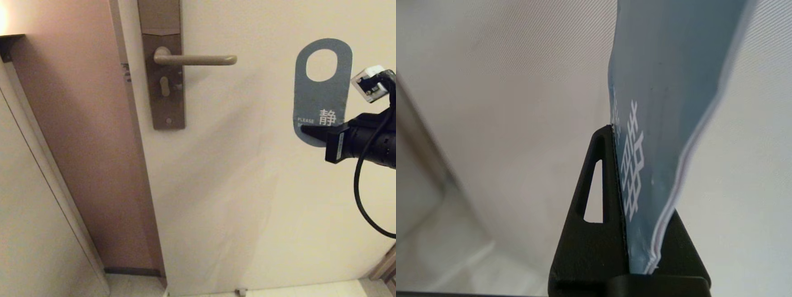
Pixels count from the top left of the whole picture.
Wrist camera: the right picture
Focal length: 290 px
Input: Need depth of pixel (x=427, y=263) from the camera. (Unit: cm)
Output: 90.7
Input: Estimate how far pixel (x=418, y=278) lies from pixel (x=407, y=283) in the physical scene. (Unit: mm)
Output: 31
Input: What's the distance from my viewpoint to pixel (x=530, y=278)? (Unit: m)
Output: 0.880
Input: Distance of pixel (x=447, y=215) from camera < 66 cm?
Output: No.
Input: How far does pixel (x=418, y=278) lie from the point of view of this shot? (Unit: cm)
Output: 88.2
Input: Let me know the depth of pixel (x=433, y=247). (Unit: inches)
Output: 36.8
